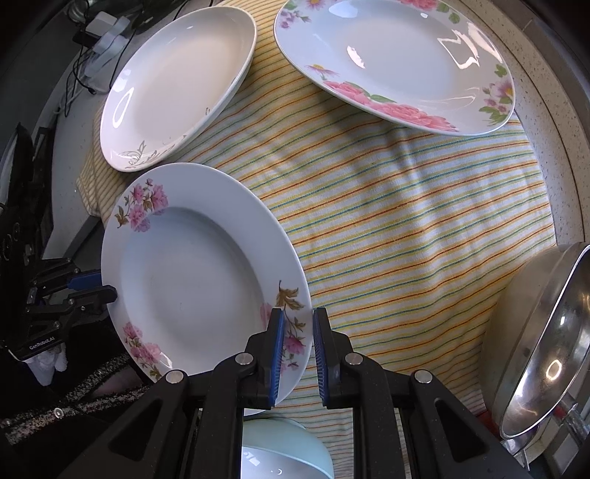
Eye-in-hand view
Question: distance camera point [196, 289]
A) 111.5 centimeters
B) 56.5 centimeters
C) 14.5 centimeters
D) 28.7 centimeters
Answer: C

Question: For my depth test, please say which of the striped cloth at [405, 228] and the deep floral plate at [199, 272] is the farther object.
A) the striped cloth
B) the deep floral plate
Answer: B

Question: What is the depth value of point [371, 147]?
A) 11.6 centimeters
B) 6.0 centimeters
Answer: A

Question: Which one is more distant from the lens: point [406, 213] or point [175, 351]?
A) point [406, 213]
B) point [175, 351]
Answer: B

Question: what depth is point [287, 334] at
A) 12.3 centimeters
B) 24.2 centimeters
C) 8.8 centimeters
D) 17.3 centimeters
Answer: A

